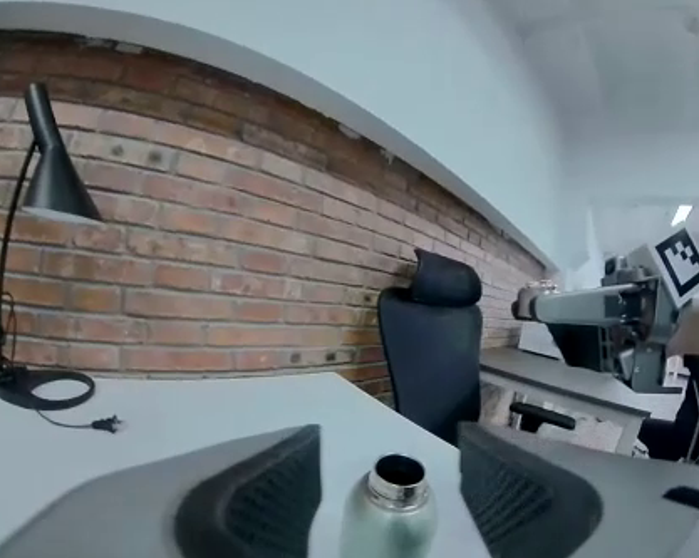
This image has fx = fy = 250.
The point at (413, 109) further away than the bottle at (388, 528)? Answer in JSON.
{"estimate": true}
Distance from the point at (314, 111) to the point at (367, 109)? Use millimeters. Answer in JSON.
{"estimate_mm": 163}
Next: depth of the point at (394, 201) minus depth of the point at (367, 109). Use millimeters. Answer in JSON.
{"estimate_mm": 251}
